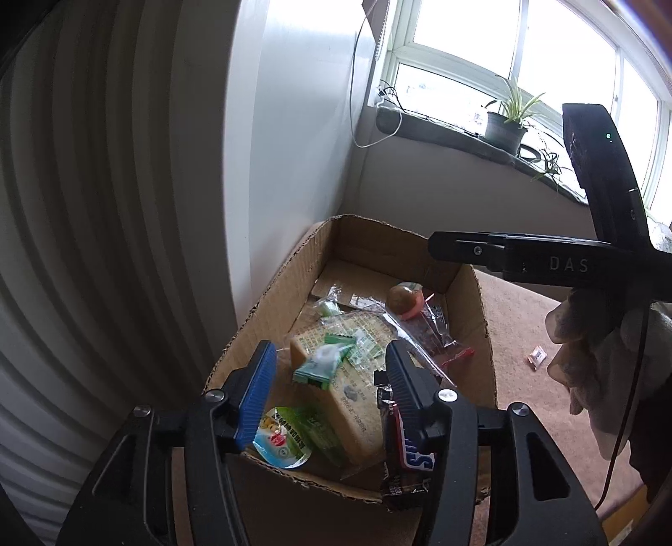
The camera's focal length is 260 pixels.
closer one? the spot at pixel (453,95) / the spot at pixel (138,349)

the spot at pixel (138,349)

What is the depth value of the spot at pixel (450,358)?

19.6 cm

What depth would a depth sensor at the camera report for the spot at pixel (404,202)?

74.9 cm

depth from camera for the spot at pixel (489,308)

30.4 cm

The spot at pixel (231,80) closer than 7 cm to the lens? True or false?

false

What's the camera depth reading for the spot at pixel (421,217)?

76.3 cm

If you measured straight from the spot at pixel (450,358) to the spot at pixel (404,202) with a ruler, what would you get?

64.4 cm

